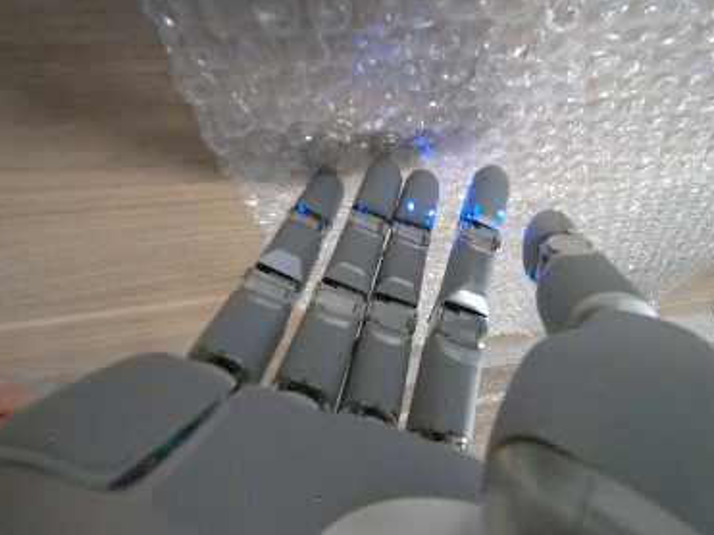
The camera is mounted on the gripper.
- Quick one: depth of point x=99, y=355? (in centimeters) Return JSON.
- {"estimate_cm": 40}
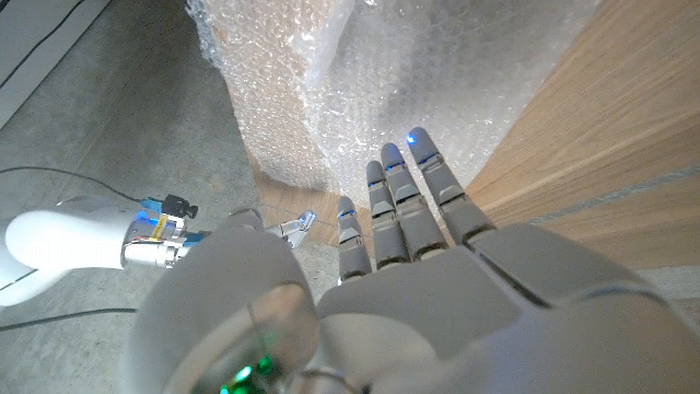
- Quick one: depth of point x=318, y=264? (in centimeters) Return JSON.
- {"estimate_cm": 82}
